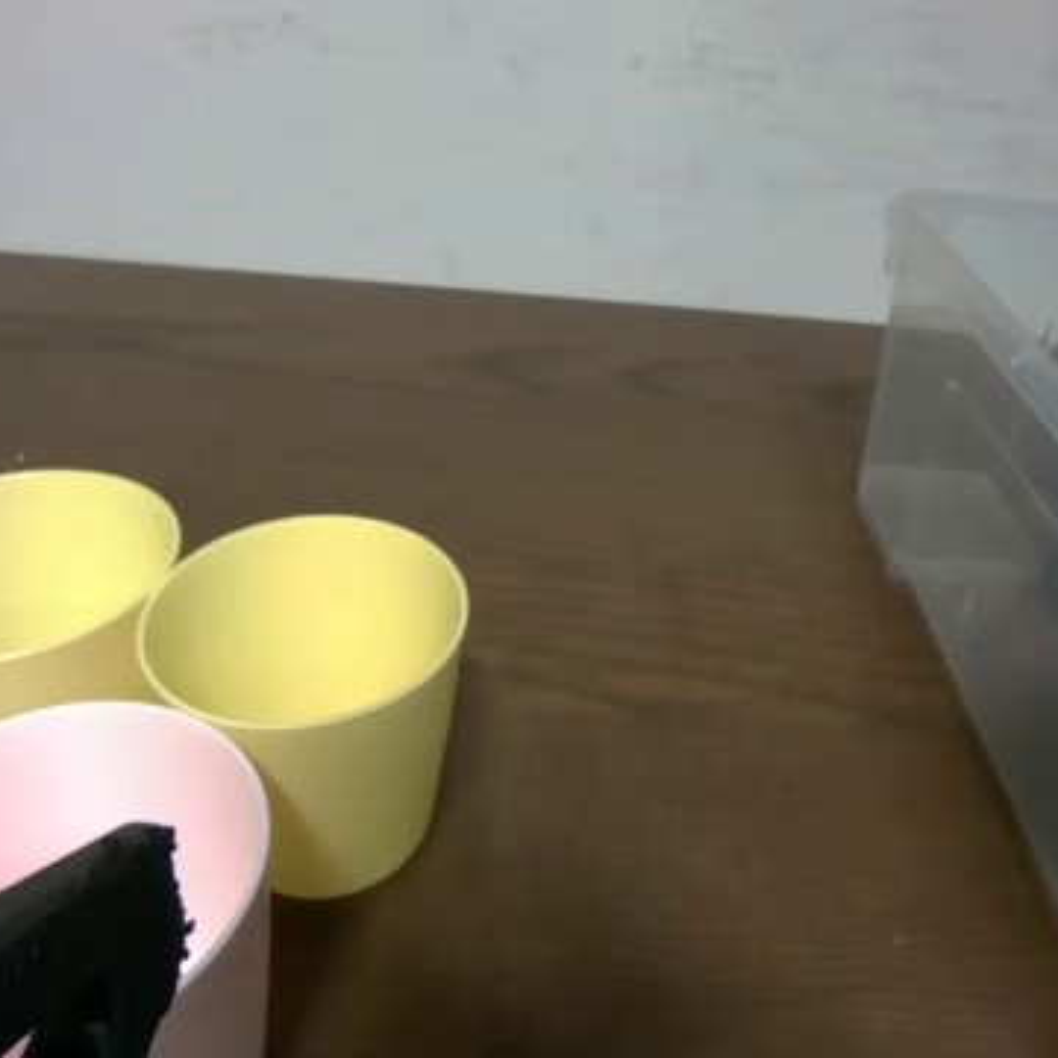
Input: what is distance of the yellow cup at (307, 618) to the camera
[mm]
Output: Maybe 274 mm.
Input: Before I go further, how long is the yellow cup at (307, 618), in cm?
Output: It's 9.5 cm long.
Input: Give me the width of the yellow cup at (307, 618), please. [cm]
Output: 6.3 cm, roughly.
